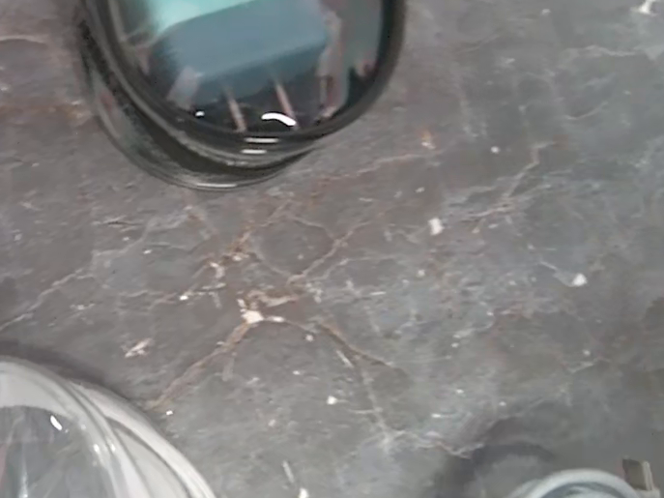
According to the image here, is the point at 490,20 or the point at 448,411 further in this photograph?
the point at 490,20

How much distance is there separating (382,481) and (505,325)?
0.060 m

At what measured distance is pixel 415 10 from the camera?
0.721 feet

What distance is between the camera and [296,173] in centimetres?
19.3

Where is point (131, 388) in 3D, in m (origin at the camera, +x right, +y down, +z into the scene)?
(-0.051, 0.034, 0.162)

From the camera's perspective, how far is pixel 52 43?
16.0 cm

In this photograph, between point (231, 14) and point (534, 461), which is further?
point (534, 461)

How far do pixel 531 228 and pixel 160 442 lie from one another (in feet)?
0.438

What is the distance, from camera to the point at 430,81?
0.720 feet

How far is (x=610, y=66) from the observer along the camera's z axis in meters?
0.256

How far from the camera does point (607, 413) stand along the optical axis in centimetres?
23.8

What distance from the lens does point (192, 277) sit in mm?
174

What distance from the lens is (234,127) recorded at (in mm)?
148

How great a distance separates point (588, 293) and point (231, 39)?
14.6cm

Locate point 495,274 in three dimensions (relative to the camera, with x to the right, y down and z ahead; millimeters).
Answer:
(46, 7, 223)

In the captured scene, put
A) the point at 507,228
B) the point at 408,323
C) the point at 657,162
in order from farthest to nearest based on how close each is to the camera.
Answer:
the point at 657,162 → the point at 507,228 → the point at 408,323

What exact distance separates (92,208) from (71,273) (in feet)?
0.056

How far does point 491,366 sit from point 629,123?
95 millimetres

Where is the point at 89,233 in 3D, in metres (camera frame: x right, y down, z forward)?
(-0.063, -0.004, 0.160)

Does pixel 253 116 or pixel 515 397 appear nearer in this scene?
pixel 253 116

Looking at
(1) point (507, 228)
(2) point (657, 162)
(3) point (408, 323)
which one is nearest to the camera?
(3) point (408, 323)

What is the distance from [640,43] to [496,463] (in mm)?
143

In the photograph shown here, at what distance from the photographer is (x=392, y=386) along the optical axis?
0.201m
